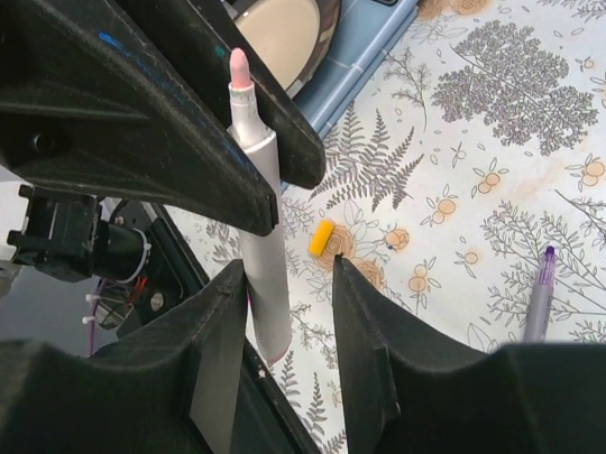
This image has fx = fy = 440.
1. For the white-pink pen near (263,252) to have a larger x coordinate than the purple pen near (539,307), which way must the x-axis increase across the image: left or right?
left
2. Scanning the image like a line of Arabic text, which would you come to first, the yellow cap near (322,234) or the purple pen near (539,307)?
the purple pen
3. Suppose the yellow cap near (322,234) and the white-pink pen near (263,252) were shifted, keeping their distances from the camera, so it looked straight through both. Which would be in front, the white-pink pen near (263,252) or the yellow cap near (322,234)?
the white-pink pen
